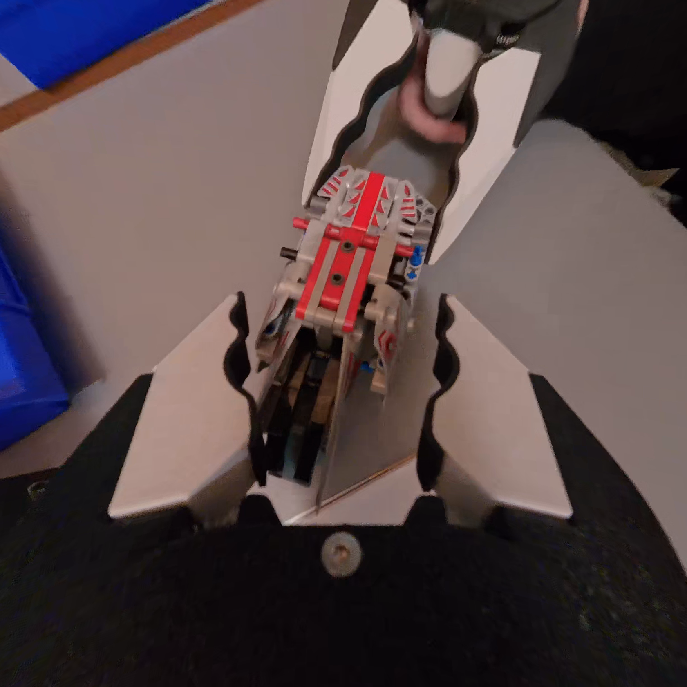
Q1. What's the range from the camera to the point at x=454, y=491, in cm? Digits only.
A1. 7.0

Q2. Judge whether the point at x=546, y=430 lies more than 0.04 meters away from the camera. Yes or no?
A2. Yes

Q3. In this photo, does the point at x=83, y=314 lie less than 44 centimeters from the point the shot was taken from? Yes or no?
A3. Yes

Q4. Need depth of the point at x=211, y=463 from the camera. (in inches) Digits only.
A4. 2.7

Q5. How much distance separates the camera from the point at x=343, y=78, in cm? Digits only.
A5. 15.4

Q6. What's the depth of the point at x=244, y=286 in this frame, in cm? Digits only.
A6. 23.3

